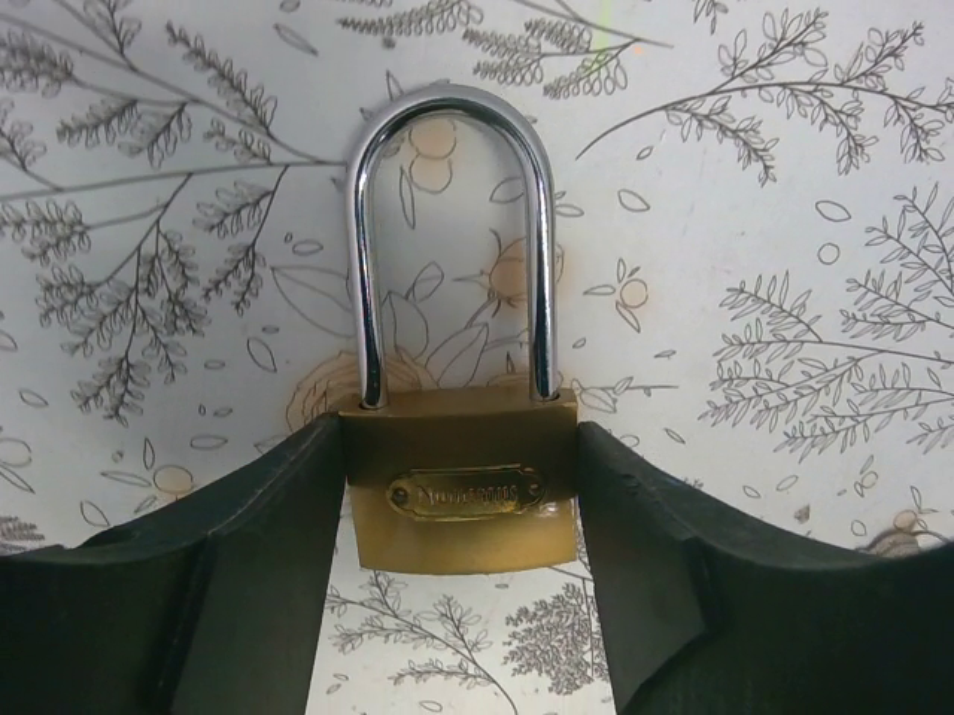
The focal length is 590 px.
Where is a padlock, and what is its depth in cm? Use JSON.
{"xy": [462, 487], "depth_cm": 14.3}
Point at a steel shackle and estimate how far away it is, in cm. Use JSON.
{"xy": [479, 105], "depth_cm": 12.7}
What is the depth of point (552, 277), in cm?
14.2
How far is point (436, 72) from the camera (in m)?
0.124
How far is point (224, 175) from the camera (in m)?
0.125
